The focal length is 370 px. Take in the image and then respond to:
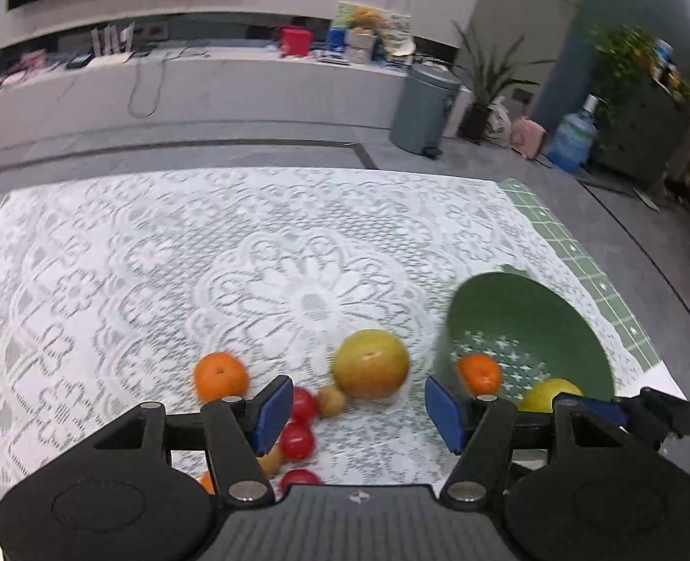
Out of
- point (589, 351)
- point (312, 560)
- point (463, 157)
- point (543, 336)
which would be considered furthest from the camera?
point (463, 157)

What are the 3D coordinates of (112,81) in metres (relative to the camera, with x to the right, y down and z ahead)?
(-1.000, -0.860, 1.195)

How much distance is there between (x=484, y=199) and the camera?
2.099 ft

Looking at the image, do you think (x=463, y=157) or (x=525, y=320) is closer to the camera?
(x=525, y=320)

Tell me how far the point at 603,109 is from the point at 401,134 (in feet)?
5.45

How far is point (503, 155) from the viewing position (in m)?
2.00

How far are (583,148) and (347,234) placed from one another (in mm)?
2396

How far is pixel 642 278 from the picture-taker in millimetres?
1484

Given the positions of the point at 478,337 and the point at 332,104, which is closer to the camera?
the point at 478,337

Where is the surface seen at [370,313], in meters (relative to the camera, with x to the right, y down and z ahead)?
(0.028, 0.035, 0.397)

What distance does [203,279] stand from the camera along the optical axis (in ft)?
1.25

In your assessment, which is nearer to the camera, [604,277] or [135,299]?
[135,299]

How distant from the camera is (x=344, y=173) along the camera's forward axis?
1.928 feet

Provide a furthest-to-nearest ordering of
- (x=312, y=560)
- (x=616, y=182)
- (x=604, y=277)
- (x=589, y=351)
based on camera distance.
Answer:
(x=616, y=182) → (x=604, y=277) → (x=589, y=351) → (x=312, y=560)

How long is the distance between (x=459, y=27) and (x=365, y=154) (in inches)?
40.44

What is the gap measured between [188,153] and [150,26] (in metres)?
0.76

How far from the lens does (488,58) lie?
1.75m

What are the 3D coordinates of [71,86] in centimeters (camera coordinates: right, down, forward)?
(-119.6, -85.5, 112.2)

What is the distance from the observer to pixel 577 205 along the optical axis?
182.1 cm

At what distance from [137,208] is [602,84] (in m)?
2.91

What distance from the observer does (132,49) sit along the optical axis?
1.28m

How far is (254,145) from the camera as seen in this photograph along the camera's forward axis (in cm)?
143.7

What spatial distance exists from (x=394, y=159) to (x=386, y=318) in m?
1.33
